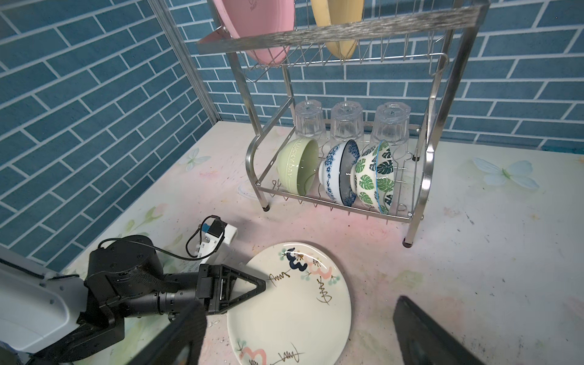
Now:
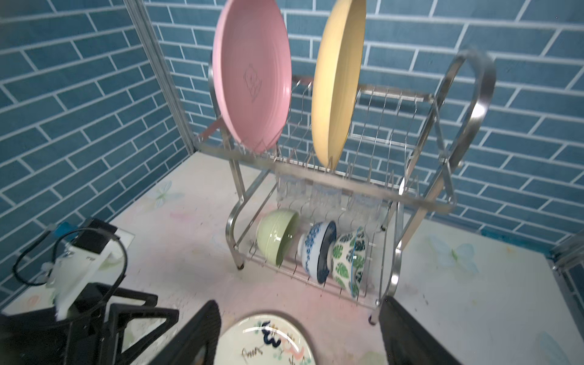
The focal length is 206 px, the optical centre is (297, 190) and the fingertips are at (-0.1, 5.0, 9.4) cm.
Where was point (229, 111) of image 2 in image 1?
[229, 15]
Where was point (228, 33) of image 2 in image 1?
out of view
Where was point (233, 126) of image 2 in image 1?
[233, 26]
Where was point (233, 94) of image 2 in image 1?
[232, 4]
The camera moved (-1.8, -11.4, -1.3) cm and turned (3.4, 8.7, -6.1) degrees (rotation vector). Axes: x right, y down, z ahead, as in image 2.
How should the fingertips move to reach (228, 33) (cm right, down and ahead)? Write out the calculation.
Match in image 1: out of view, so can't triangulate
Depth ~ 23.3 cm
Right of the camera ~ -7.8 cm
Down from the camera ~ -16.7 cm
Offset = (right, down, depth) - fingertips = (-7.8, -16.7, 23.3) - (-0.1, 5.0, 9.4) = (-7.7, -21.7, 13.9) cm
If I closed now, would that point be between the fingertips? no
